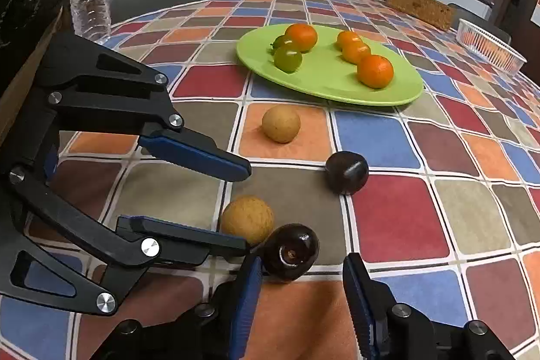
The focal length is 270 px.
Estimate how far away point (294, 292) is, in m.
0.126
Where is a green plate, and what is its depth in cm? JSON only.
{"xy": [323, 74], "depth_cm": 26.6}
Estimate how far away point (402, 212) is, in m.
0.169
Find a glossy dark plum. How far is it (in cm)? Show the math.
Location: (289, 250)
Endpoints: (268, 272), (311, 229)
Apparent span = √((311 − 268)² + (272 − 229)²) = 61 px
True span ≈ 2.8 cm
Depth = focal length × true span / apparent span = 270 × 2.8 / 61 = 12.4 cm
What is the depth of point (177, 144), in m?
0.112
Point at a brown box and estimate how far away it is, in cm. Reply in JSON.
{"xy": [433, 12], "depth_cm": 69.3}
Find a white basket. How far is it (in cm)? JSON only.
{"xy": [476, 39], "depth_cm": 56.2}
